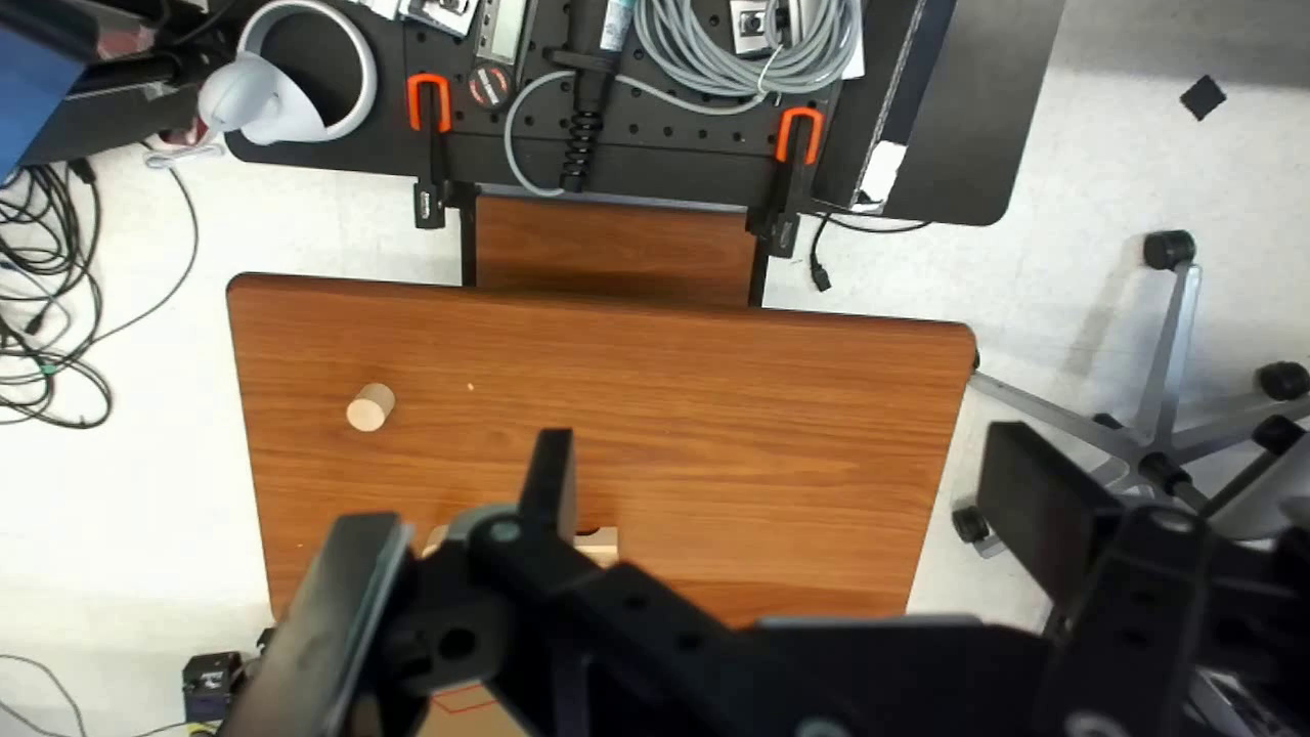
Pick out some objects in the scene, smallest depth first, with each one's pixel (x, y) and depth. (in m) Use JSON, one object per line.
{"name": "coiled gray cable", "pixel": [670, 32], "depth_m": 0.505}
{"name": "orange black clamp", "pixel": [428, 99], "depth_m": 0.533}
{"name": "orange black clamp", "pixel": [774, 225], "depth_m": 0.549}
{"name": "wooden cylinder", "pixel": [374, 402], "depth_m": 0.584}
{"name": "office chair base", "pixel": [1284, 386], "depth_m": 1.329}
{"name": "black cable bundle", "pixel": [36, 280], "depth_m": 1.358}

